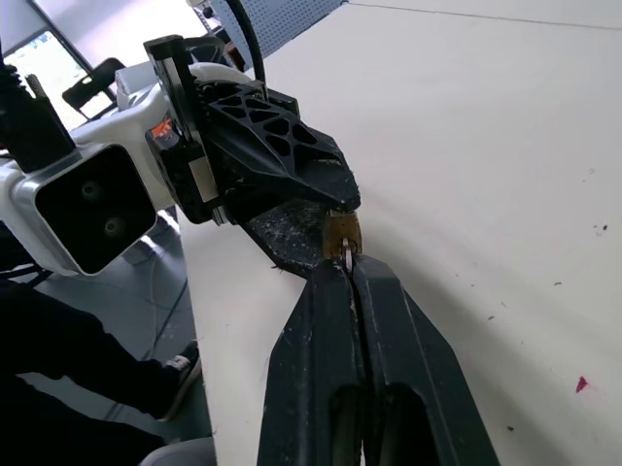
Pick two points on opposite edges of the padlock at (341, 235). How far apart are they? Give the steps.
Actual size ≈ 1.1 cm
Opposite edges: (323, 235), (361, 235)
Size in pixels = 361 - 323 = 38 px
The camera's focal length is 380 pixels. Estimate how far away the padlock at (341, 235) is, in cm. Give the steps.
Depth = focal length × actual size / size in pixels = 380 × 1.1 / 38 = 11.0 cm
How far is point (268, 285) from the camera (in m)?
0.278
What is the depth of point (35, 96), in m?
0.134
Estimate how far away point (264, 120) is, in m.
0.120
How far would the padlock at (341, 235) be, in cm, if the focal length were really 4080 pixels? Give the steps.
Depth = focal length × actual size / size in pixels = 4080 × 1.1 / 38 = 118.1 cm
